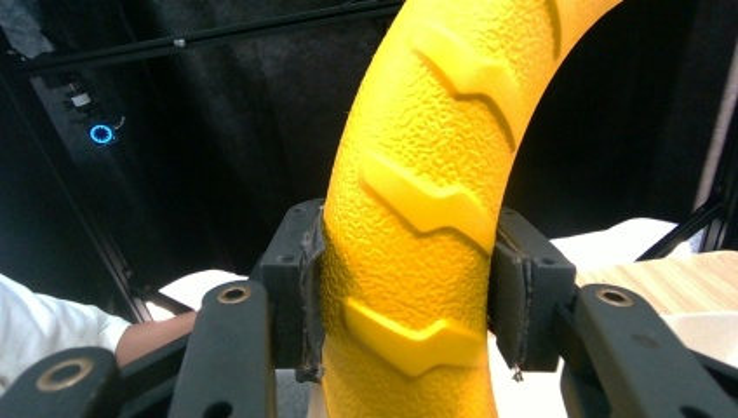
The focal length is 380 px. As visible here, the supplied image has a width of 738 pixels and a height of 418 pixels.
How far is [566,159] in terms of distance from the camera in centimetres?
126.3

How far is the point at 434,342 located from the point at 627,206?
1559 mm

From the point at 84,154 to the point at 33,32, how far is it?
13.91 inches

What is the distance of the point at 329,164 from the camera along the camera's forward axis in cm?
124.9

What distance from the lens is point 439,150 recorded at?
76mm

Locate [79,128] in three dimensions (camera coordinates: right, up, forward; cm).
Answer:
(-89.8, 25.6, 116.7)

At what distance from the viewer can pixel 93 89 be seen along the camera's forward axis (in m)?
1.116

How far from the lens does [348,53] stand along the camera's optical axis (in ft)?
3.635

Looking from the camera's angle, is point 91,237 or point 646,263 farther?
point 91,237

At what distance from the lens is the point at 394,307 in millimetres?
81

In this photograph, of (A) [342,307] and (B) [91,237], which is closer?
(A) [342,307]

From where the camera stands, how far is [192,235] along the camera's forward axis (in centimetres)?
135.3

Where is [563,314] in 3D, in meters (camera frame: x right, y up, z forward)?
(0.039, -0.021, 0.075)

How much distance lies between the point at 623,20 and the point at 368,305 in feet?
4.455

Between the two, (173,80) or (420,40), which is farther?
(173,80)

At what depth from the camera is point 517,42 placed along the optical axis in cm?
7.4

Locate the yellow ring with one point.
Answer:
[427, 201]

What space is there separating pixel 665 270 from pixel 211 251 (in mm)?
1315
